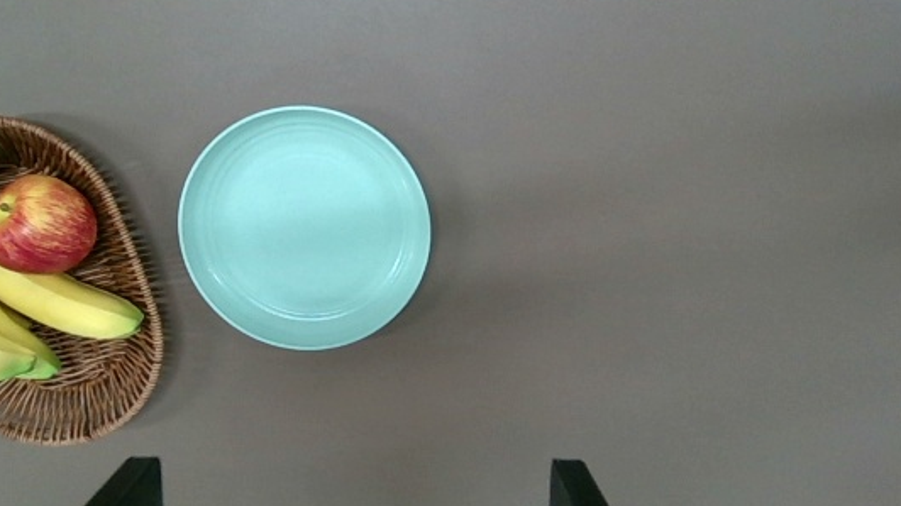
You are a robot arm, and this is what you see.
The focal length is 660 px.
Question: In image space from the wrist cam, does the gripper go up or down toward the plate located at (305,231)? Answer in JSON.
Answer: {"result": "up"}

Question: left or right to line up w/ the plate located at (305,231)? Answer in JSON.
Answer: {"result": "left"}

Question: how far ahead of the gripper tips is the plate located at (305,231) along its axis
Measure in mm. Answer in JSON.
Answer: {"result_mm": 375}

